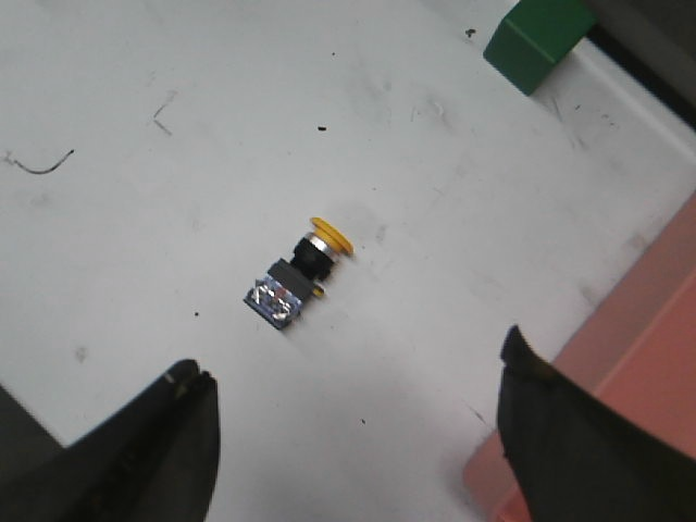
From the lens, the point at [67, 95] is about 39.4 cm away.
Along the camera's viewing axis, the point at [342, 298] is 38.5 cm out.
From the camera's viewpoint, the farther of the point at [263, 352] and the point at [109, 484] is the point at [263, 352].
The z-distance from the camera to the point at [110, 325] is 37.2 cm.
The scene depth at the point at [516, 201] is 40.1 cm.
